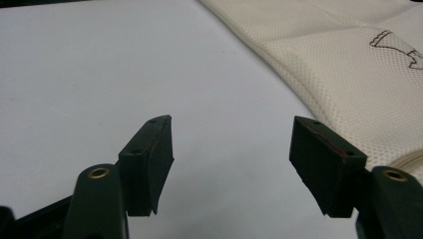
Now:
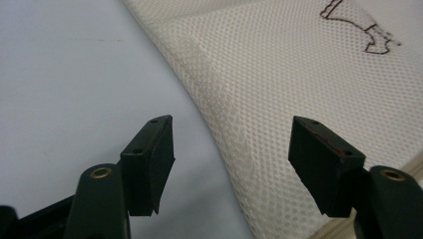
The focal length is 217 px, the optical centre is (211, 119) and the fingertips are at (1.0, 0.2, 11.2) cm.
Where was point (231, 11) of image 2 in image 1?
[310, 37]
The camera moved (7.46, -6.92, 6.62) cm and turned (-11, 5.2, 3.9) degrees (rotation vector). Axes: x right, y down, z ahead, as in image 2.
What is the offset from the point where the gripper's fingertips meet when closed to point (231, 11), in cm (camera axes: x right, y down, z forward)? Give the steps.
Match in image 1: (310, 37)
Lens distortion: small
Without the rotation = (310, 37) rotated by (11, -5.2, -3.9) degrees = (288, -17)
Disparity in x = 288 - 231 = 57 px
Pixels from centre = 288 - 211 = 77 px
Depth = (focal length * move right - pixels from centre * move ahead) / disparity = (217 * 7.46 - 77 * 6.62) / 57 = (1618.82 - 509.74) / 57 = 1109.08 / 57 = 19.5 cm
Right of the camera = (x - centre x) * depth / focal length = (231 - 211) * 19.5 / 217 = 1.8 cm
Down from the camera = (y - centre y) * depth / focal length = (11 - 119) * 19.5 / 217 = -9.7 cm
Offset = (right, down, depth) - fingertips = (1.8, -9.7, 19.5) - (1.0, 0.2, 11.2) = (0.8, -9.9, 8.3) cm
Between the fingers? no
